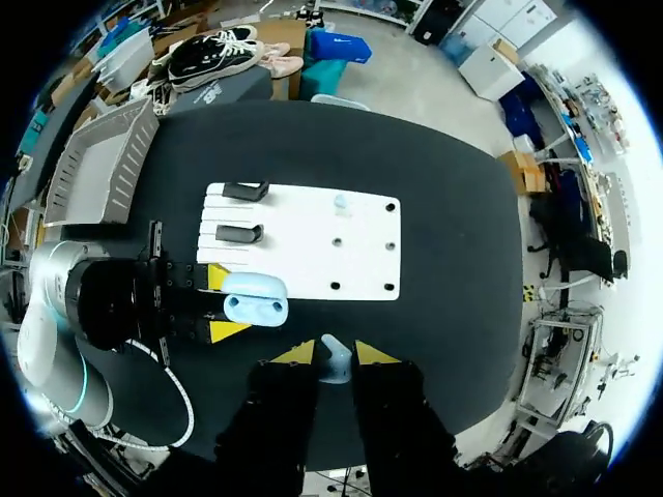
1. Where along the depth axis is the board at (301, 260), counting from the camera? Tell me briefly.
It's roughly 0.295 meters from the lens.
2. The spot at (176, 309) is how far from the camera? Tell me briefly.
It's roughly 0.146 meters from the lens.
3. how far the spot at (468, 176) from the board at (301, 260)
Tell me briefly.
About 0.384 meters apart.
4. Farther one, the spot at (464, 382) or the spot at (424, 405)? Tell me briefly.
It would be the spot at (464, 382).
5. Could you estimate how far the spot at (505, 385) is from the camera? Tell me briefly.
Approximately 0.378 meters.
